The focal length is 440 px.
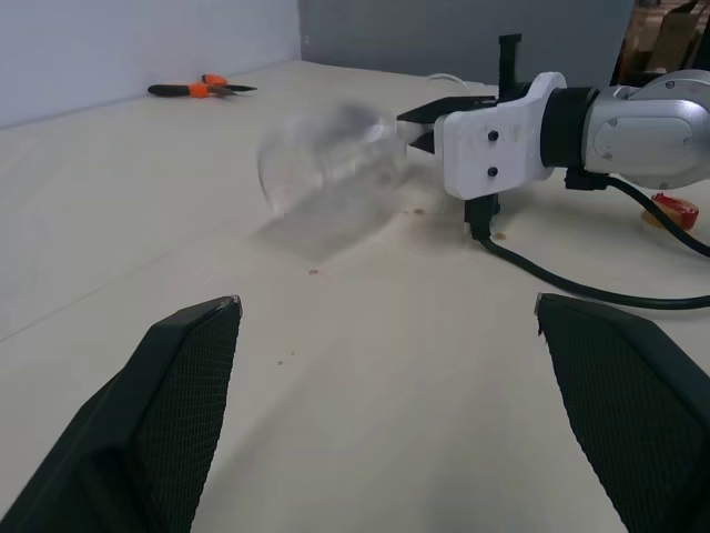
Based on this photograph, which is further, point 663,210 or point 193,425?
point 663,210

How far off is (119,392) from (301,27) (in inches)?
35.26

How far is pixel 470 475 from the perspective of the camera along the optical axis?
14.7 centimetres

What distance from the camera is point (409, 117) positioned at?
318mm

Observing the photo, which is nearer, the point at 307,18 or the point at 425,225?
the point at 425,225

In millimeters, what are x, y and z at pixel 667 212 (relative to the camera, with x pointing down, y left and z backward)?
(-36, -201, -277)

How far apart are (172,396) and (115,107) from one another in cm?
62.9

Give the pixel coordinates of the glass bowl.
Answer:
(330, 167)

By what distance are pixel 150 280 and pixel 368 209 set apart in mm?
151

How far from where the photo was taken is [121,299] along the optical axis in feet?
0.776

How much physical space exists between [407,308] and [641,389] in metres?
0.160

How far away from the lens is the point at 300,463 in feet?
0.504

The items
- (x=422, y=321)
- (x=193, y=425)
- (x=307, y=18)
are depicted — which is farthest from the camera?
(x=307, y=18)

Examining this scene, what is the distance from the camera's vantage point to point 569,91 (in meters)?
0.248

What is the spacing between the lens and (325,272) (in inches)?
10.05

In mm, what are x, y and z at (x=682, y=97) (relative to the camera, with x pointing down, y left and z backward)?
(-89, -170, -223)

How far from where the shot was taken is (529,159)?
0.255m

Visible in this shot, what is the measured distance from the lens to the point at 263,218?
311 millimetres
